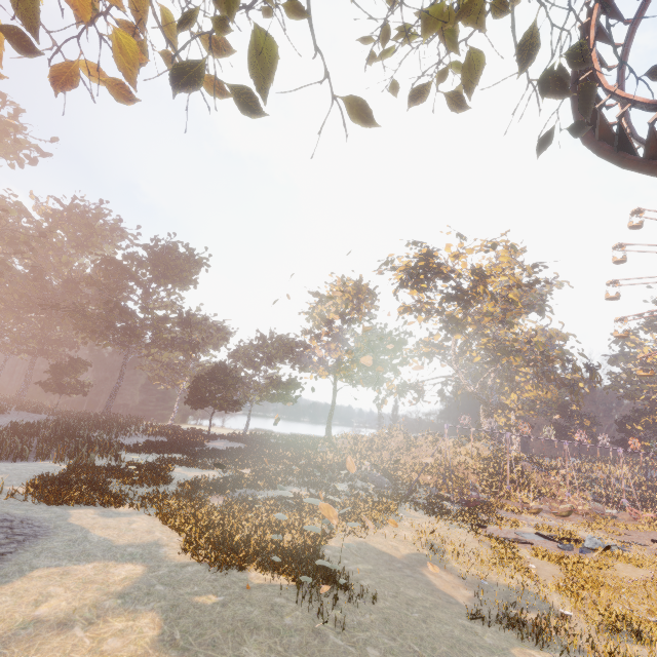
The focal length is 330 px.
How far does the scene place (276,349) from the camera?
196ft

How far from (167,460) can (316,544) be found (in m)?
15.2

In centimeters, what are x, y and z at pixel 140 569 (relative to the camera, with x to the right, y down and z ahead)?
(-495, 633, 864)

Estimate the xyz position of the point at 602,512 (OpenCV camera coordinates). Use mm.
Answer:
(25375, 17091, 30469)

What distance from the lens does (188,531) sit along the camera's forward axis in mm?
10953

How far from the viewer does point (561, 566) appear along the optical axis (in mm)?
15047

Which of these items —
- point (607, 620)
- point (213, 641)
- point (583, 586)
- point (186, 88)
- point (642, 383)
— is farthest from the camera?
point (642, 383)

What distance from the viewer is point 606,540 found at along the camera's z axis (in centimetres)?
2152

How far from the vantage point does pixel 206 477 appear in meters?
18.2

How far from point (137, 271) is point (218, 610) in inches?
1883

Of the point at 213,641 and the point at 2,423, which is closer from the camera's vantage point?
the point at 213,641

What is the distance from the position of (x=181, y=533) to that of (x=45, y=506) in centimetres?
556

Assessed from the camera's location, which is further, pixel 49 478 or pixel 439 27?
pixel 49 478

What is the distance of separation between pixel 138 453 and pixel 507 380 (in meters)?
53.4

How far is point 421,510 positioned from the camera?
1884cm

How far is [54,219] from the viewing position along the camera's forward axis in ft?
169

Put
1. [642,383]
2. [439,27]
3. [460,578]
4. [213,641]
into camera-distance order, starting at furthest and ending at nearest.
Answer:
[642,383] → [460,578] → [213,641] → [439,27]

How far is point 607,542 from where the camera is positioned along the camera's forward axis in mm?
21125

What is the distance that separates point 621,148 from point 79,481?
2289 centimetres

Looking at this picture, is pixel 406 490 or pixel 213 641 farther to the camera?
pixel 406 490

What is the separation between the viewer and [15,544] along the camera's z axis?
29.6 feet

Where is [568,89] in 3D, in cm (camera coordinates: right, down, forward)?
(420, -418, 575)

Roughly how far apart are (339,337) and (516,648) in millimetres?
48145
